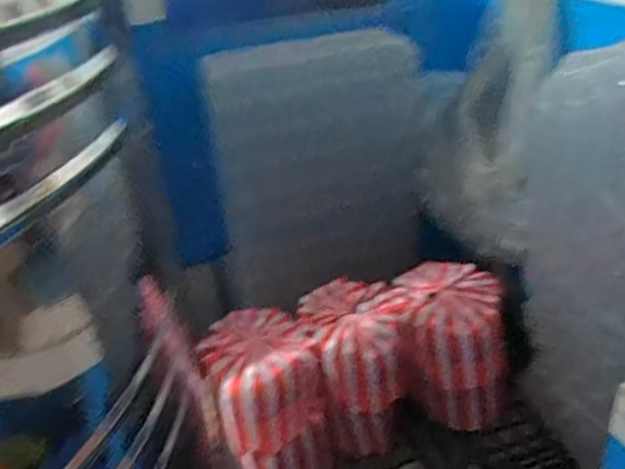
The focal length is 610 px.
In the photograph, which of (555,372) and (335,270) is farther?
(335,270)

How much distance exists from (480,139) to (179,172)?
0.901 meters

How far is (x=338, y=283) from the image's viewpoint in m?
1.794

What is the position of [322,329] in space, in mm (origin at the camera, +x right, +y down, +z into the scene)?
(27, 254, 1614)

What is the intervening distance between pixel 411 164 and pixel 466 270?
37.2 centimetres

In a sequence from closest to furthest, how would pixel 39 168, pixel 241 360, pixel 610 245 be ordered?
pixel 39 168
pixel 610 245
pixel 241 360

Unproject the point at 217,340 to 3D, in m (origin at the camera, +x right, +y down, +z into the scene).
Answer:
(-0.244, 0.274, 1.562)

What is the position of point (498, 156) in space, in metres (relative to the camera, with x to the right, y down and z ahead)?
(0.524, -0.219, 1.706)

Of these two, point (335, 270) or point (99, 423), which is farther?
point (335, 270)

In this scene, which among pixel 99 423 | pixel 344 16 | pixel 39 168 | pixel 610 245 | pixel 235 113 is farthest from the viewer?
pixel 344 16

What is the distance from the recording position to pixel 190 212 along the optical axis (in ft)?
6.429

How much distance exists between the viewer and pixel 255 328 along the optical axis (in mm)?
1630

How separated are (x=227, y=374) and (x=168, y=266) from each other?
62.7cm

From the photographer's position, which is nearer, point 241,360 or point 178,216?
point 241,360

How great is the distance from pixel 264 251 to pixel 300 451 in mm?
732

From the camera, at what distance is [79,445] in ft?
2.023

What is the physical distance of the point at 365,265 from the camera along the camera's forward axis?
6.980 ft

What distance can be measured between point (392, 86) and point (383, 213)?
0.432m

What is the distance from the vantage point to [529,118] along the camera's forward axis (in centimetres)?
163.7

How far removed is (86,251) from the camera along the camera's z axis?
58.1cm

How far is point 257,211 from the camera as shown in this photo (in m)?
2.050

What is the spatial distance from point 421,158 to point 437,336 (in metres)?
0.559

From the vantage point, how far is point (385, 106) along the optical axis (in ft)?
6.005
